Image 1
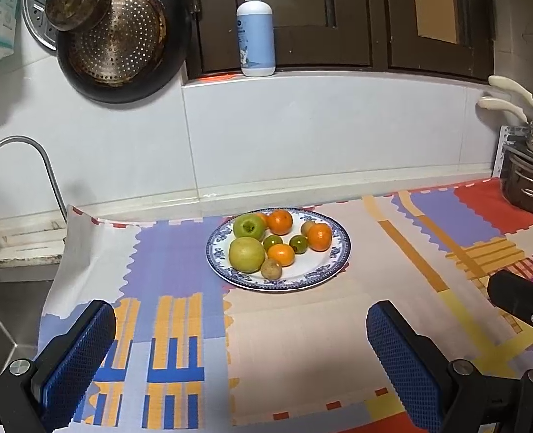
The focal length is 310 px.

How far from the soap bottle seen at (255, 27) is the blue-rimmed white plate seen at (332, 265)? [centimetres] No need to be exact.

39

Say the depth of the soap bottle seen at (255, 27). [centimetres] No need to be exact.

43

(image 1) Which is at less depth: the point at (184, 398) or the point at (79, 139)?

point at (184, 398)

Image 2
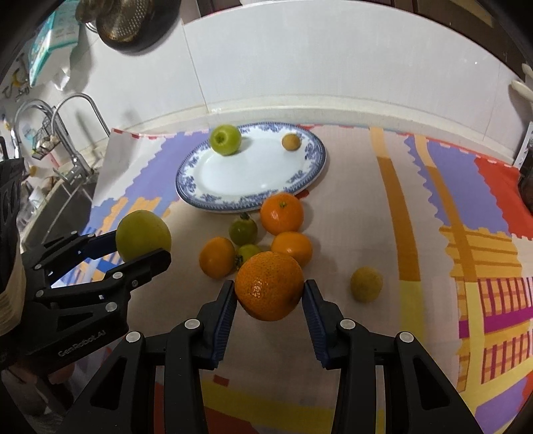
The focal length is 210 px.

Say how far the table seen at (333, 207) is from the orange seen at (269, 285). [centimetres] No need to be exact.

15

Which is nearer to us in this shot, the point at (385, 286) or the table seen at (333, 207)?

point at (385, 286)

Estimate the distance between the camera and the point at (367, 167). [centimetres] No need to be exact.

25

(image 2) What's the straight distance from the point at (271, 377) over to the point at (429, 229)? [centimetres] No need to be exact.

22

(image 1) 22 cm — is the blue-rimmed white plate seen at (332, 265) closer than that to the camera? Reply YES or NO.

NO

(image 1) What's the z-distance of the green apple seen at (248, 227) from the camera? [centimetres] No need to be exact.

47

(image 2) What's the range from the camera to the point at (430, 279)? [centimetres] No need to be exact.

15

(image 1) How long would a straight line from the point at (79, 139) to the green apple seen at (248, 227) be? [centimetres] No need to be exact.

34

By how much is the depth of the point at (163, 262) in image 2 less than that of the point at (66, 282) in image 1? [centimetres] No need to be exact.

26

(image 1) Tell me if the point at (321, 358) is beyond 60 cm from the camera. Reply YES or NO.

NO

